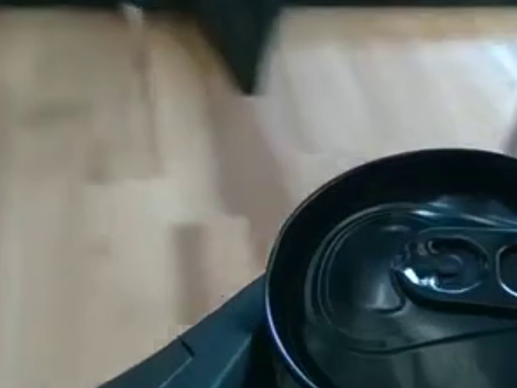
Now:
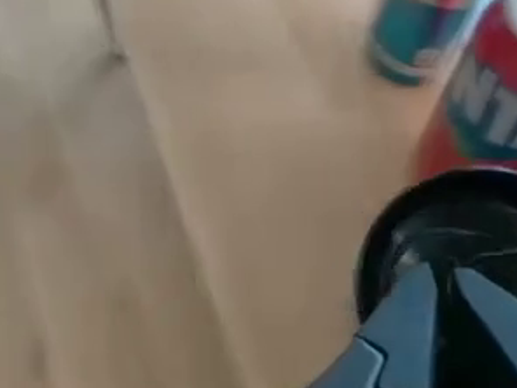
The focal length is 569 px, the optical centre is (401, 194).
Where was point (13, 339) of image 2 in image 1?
out of view
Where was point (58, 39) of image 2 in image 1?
hidden
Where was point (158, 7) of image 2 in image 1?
out of view
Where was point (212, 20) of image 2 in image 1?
out of view
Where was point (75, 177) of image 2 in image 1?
hidden
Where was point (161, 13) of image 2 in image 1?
out of view
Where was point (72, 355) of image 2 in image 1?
out of view
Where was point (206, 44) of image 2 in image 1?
out of view
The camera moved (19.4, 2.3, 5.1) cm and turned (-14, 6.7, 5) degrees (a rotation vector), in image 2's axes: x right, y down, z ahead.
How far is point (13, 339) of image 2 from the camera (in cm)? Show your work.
Same point in image 1: out of view, so can't triangulate
Depth ≈ 25.6 cm
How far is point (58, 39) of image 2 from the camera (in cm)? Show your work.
Same point in image 1: hidden, so can't triangulate
Depth ≈ 33.0 cm
